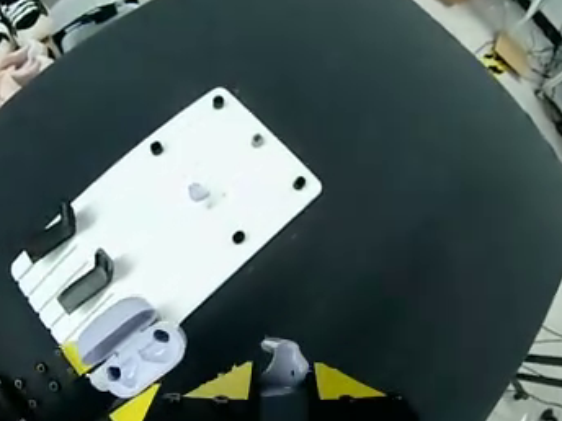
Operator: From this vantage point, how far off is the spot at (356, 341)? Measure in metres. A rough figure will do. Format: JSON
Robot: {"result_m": 0.32}
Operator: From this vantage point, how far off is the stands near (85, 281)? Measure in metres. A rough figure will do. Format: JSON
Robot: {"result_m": 0.26}
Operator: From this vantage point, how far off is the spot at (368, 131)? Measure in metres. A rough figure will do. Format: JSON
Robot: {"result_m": 0.38}
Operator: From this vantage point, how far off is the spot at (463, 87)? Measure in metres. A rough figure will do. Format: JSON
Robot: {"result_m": 0.44}
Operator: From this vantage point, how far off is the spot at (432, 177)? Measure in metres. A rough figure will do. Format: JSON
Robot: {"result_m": 0.38}
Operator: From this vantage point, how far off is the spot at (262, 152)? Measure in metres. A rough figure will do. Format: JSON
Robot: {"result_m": 0.34}
